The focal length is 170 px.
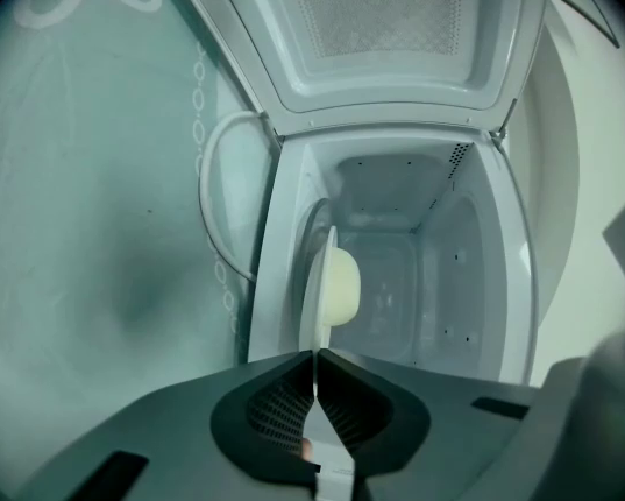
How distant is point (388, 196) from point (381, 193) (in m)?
0.01

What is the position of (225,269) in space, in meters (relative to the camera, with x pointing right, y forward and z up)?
(-0.074, 0.139, -0.015)

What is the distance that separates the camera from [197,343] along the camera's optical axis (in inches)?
4.18

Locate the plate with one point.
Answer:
(320, 298)

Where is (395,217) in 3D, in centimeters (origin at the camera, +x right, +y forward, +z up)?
(17.0, 34.2, 7.1)

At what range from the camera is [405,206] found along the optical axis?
0.30 m

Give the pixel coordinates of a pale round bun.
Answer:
(342,289)

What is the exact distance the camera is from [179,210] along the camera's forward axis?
99mm

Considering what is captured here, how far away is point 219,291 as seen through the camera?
13.2cm

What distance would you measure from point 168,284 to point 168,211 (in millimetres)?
46

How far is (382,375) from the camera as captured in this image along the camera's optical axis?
0.203ft

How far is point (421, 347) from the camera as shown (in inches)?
11.01

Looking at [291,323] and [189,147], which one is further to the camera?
[291,323]

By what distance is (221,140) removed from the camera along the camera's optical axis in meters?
0.13

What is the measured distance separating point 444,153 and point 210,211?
0.23m

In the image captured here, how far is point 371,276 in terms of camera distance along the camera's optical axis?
1.243ft

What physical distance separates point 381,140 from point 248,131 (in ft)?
0.44

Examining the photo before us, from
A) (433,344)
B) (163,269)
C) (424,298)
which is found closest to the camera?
(163,269)

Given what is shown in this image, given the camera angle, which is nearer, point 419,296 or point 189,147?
point 189,147
